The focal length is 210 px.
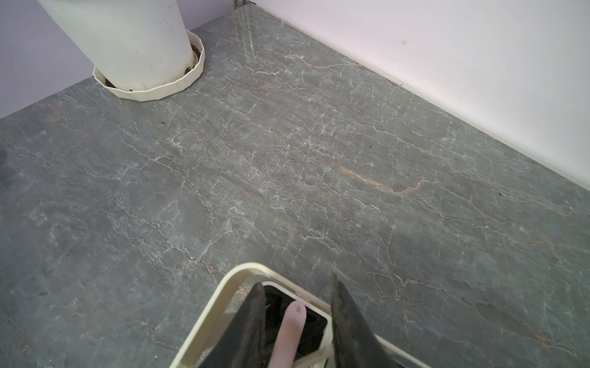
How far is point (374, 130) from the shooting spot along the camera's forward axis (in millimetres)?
298

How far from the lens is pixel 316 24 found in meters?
0.41

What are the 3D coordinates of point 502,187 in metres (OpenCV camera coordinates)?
(0.260, 0.010, 0.260)

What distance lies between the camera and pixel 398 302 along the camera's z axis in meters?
0.20

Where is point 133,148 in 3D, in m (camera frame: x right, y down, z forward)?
(-0.215, -0.038, 0.272)

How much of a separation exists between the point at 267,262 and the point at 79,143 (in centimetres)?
29.3

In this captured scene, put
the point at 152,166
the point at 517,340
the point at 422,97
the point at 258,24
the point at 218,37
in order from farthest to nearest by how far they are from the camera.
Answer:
1. the point at 258,24
2. the point at 218,37
3. the point at 422,97
4. the point at 152,166
5. the point at 517,340

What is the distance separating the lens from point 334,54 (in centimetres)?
38.1

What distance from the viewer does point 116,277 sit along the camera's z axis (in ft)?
0.66

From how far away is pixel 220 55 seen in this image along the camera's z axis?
0.37 m

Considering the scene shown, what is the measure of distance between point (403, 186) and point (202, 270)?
9.59 inches

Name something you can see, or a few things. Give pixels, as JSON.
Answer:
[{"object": "pink toothbrush", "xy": [292, 328]}]

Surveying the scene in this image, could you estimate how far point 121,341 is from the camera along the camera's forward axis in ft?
0.58

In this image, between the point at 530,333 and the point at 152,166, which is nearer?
the point at 530,333

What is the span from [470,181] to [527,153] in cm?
11.3

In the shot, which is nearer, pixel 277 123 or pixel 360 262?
pixel 360 262

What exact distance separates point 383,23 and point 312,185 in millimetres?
274

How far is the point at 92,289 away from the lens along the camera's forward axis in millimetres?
195
